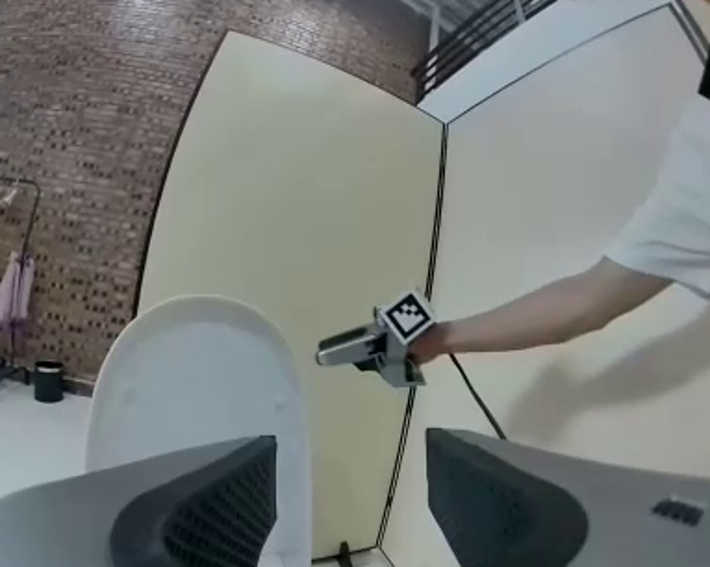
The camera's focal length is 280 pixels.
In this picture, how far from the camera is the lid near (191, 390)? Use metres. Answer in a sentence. The camera is 0.392 m from the lid near (191, 390).
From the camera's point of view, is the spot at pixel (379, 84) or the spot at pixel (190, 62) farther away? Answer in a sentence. That would be the spot at pixel (379, 84).
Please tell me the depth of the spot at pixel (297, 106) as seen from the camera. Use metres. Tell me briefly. Looks like 0.757 m.
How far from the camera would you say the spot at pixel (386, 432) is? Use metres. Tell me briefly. 0.885 m.
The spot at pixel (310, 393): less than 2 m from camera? Yes.
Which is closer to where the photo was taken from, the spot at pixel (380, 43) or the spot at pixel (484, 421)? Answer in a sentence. The spot at pixel (484, 421) sits closer.
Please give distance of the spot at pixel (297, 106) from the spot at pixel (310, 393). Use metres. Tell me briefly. 0.858 m
